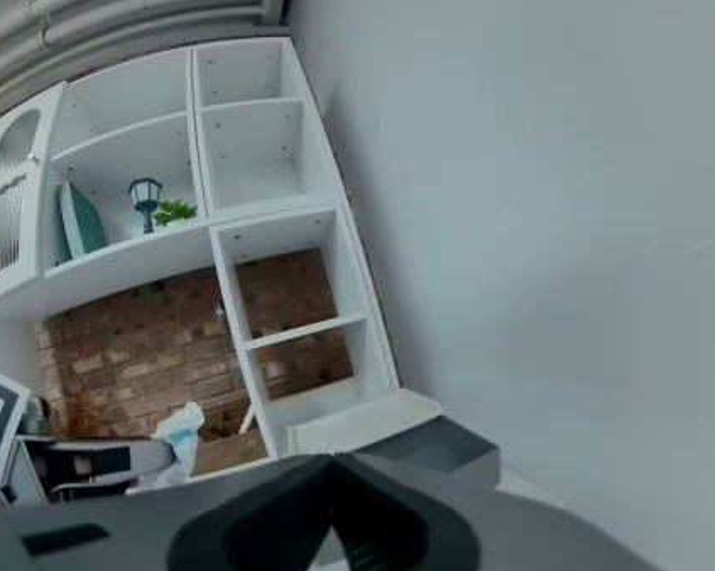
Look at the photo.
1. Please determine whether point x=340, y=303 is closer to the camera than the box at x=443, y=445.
No.
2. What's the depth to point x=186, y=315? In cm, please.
Approx. 66.8 cm.
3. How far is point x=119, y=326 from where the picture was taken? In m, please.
Approx. 0.584 m.
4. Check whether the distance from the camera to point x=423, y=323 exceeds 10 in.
Yes.
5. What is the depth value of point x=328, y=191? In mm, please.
Approx. 570 mm.
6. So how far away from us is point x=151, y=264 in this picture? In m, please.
Approx. 0.505 m.
